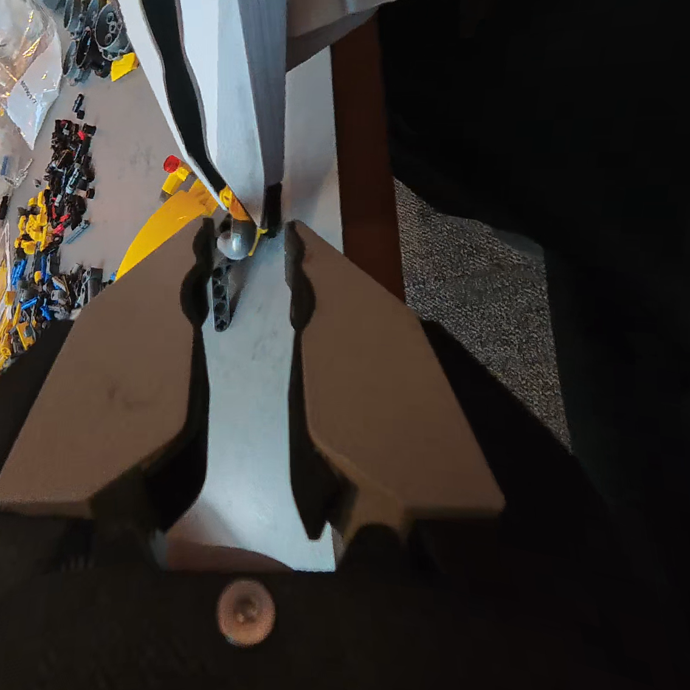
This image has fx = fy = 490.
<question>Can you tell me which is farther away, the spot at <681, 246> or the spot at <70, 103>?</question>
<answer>The spot at <70, 103></answer>
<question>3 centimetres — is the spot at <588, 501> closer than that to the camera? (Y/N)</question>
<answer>N</answer>
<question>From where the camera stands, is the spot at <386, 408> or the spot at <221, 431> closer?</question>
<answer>The spot at <386, 408></answer>
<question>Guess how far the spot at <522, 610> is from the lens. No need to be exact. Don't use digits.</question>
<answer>Six centimetres</answer>
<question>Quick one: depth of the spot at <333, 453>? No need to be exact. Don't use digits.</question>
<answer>Seven centimetres</answer>
